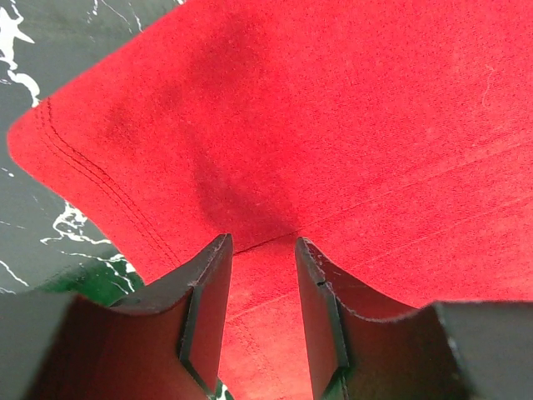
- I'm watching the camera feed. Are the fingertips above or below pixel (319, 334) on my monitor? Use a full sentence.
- In the frame, the fingertips are above pixel (319, 334).
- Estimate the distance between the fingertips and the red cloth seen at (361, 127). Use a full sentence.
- From the end effector fingertips to the red cloth seen at (361, 127) it is 3 in.
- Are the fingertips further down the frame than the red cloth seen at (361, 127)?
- Yes.
